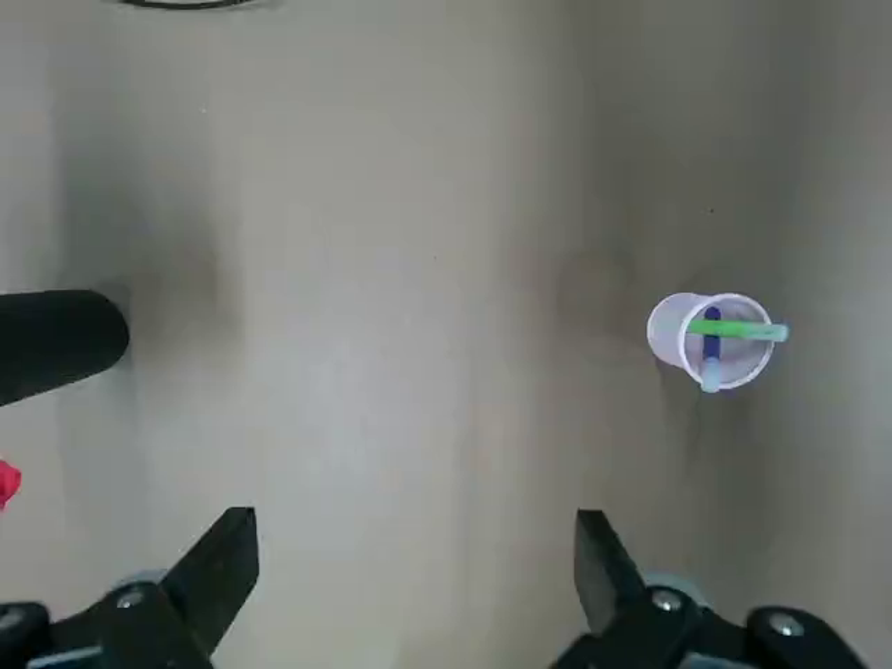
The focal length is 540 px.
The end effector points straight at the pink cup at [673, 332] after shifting 22.3 cm to the right and 1.3 cm up.
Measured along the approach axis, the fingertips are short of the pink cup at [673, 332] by 38.1 cm.
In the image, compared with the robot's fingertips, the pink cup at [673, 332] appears higher.
